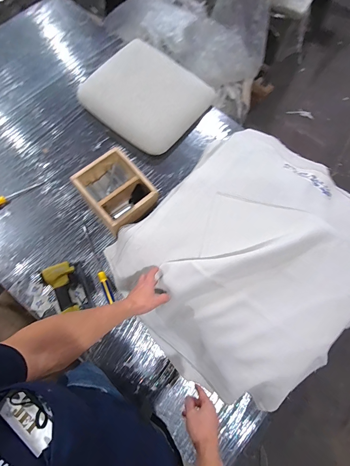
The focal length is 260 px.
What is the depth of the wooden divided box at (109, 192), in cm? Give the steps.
Endpoints: (93, 161), (140, 219)
Actual span ~ 25.0 cm
Span in pixels = sqrt((140 - 93)**2 + (219 - 161)**2) = 75 px
Distance from the camera = focal length * actual span / span in pixels = 260 * 25.0 / 75 = 86.7 cm
